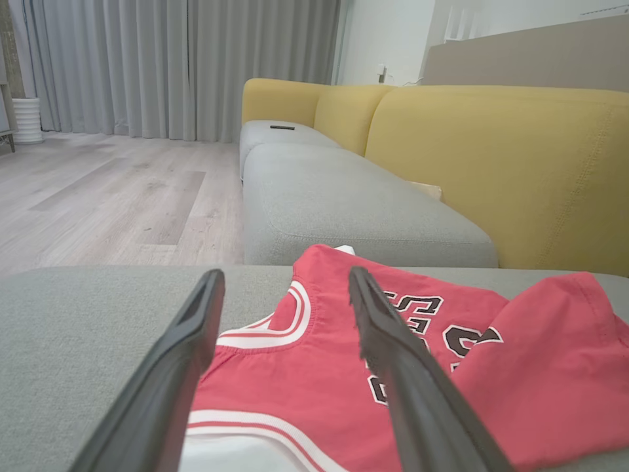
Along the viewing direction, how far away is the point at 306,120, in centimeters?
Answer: 277.6 cm.
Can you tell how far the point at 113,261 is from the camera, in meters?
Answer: 1.047 m or so.
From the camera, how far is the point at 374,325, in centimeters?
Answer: Depth: 8.1 cm.
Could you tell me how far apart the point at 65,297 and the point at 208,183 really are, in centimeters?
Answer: Straight line: 179.4 cm.
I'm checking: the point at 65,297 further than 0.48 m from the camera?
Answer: No
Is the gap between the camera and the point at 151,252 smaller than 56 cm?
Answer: No
